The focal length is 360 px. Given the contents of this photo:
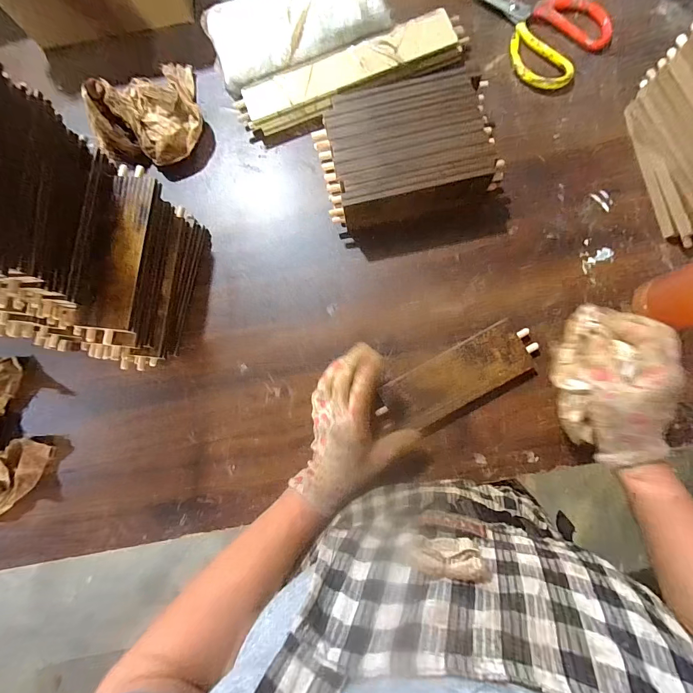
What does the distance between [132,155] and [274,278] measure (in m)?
0.264

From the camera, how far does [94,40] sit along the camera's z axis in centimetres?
52.8

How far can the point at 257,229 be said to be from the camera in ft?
1.598

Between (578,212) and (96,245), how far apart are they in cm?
57.0

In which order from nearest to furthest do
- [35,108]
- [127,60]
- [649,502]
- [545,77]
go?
[649,502]
[35,108]
[545,77]
[127,60]

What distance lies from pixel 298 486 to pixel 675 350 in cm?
37.6

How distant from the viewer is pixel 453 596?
0.195 m

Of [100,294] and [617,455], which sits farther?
[100,294]

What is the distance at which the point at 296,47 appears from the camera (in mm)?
456

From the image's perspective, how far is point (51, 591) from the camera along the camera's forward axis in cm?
119.4

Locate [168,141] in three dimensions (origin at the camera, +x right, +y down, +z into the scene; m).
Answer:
(-0.228, -0.264, 0.462)

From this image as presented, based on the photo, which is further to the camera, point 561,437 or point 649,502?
point 561,437

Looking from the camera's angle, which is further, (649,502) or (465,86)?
(465,86)

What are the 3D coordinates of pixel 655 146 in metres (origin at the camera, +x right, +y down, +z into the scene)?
(0.363, -0.235, 0.422)

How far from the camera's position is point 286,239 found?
0.484 m

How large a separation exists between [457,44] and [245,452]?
1.939 ft

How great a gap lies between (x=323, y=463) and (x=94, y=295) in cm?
30.5

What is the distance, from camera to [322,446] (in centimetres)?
38.3

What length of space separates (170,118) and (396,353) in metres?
0.434

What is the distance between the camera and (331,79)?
469mm

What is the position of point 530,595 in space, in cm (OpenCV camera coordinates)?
(9.9, 13.4, 19.3)

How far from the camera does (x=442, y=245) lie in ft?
1.513

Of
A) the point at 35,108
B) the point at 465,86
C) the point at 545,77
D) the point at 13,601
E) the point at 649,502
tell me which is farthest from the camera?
the point at 13,601
